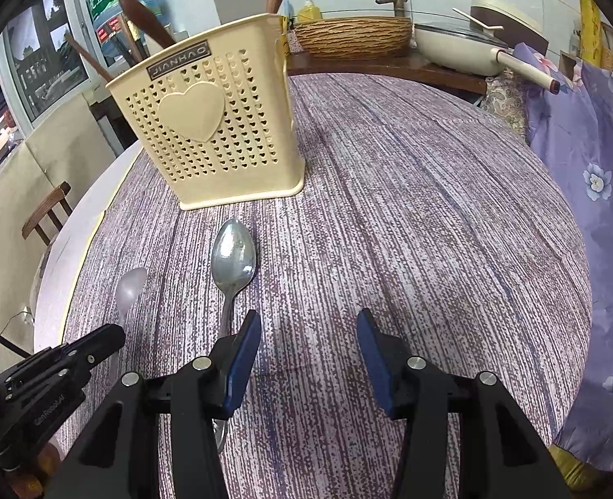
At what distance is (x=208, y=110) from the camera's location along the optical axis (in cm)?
15.5

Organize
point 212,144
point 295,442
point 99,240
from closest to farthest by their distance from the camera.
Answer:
point 295,442, point 212,144, point 99,240

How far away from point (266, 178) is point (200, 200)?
0.076 m

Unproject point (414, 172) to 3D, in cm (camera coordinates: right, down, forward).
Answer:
(10.5, -7.5, 22.0)

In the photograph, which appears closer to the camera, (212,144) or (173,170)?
(212,144)

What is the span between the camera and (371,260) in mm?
169

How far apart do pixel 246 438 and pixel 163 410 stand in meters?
0.072

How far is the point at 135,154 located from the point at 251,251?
1.419ft

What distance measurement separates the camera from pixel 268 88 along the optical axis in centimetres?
14.5

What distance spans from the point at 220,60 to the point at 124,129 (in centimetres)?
95.6

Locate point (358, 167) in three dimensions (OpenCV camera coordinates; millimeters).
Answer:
(51, -80, 234)

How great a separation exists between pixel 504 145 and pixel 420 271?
251 mm

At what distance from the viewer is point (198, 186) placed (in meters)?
0.220

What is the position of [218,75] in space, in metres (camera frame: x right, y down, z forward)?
(-0.060, -0.118, 0.133)

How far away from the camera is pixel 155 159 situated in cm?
19.0

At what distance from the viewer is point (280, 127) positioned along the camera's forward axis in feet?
0.570

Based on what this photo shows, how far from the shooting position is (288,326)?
0.150 metres

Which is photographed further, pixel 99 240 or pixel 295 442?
pixel 99 240

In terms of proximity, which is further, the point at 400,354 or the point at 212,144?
the point at 212,144

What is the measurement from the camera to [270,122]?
0.168 meters

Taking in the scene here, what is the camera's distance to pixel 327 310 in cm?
15.3

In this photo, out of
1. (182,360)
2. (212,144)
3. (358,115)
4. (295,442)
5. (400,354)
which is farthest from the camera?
(358,115)
